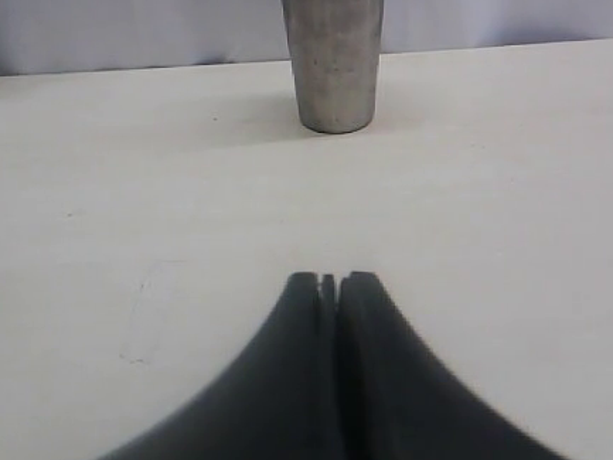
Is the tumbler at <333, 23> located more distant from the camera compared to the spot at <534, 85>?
No
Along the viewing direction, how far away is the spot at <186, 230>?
Depth: 45.5 centimetres.
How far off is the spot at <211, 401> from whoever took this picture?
The depth is 7.7 centimetres.
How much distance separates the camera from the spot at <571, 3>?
Approximately 65.6 centimetres.
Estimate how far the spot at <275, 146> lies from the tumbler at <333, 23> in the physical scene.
10.7 centimetres
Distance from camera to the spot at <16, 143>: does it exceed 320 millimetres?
Yes
